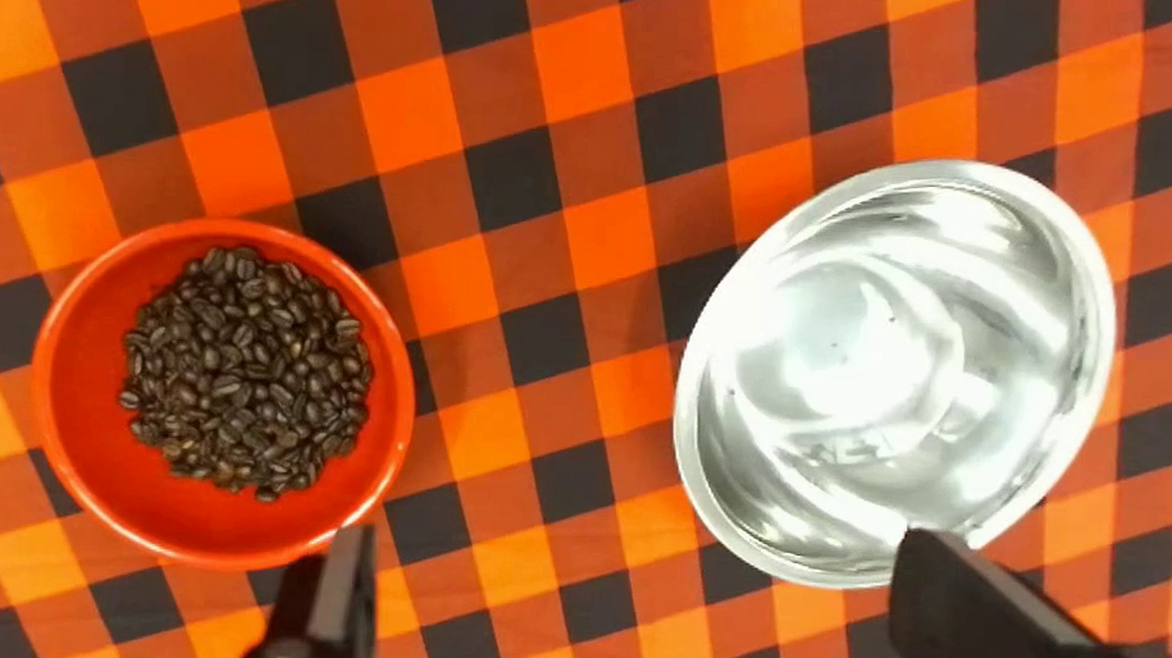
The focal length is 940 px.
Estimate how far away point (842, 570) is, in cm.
45.4
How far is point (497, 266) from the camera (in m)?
0.457
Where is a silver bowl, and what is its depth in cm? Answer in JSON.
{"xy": [895, 375], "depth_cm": 48.5}
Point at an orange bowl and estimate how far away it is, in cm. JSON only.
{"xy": [87, 403], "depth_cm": 43.5}
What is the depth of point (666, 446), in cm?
50.3
